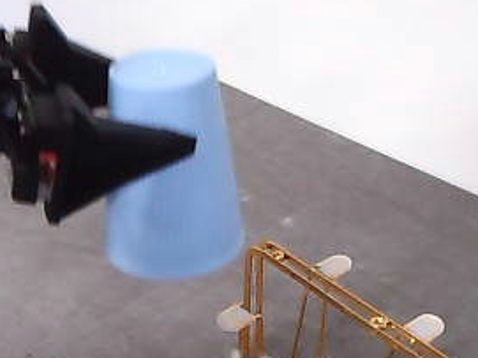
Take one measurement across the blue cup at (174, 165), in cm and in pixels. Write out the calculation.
Physical span ≈ 12.4 cm
Opposite edges: (174, 50), (174, 277)
Span in pixels = 277 - 50 = 227 px
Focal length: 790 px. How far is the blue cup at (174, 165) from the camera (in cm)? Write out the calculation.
Distance = focal length × physical span / span in pixels = 790 × 12.4 / 227 = 43.2 cm
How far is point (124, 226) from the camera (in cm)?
43.7
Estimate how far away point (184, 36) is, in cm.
116.7
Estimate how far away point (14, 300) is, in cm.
76.9
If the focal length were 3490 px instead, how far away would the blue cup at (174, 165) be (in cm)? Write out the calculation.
Distance = focal length × physical span / span in pixels = 3490 × 12.4 / 227 = 190.6 cm
